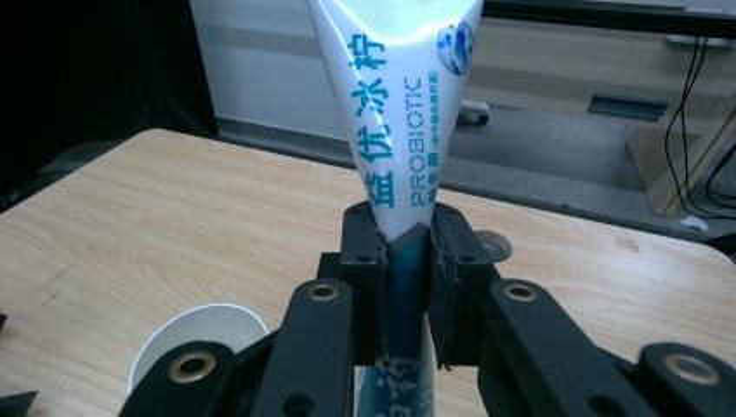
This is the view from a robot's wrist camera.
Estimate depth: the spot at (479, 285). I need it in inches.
2.9 inches
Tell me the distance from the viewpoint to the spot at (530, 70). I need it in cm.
124.0 centimeters
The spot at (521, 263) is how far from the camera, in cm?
39.3 centimeters
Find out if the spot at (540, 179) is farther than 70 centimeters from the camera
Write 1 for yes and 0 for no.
1
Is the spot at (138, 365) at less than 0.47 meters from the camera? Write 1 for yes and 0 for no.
1
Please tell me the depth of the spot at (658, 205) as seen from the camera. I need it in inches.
53.8 inches
